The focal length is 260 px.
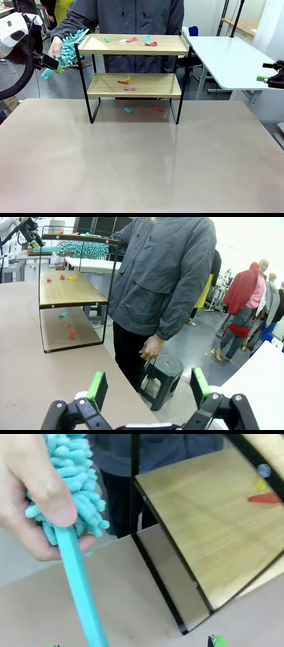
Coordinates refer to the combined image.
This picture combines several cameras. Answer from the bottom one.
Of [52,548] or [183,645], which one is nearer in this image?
[52,548]

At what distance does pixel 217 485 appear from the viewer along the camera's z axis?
343 mm

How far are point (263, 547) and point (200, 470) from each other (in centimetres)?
13.5

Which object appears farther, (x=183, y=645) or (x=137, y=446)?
(x=183, y=645)

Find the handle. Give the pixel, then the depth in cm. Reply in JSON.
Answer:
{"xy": [91, 623], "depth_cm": 16.7}

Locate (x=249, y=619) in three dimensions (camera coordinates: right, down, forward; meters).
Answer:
(0.187, 0.131, 0.418)

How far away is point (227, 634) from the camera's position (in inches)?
15.94

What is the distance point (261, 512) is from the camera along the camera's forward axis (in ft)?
1.072

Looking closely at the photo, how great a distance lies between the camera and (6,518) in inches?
6.93

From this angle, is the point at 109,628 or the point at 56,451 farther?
the point at 109,628

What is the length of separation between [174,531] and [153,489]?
2.59 inches

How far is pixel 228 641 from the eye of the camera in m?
0.398

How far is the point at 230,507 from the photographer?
32.7cm

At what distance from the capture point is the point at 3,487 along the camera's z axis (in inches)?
6.71

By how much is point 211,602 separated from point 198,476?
0.562ft

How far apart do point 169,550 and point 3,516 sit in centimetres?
33.7

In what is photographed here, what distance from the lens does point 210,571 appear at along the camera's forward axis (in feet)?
0.931

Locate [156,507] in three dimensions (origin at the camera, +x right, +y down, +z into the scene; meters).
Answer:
(0.018, -0.040, 0.321)
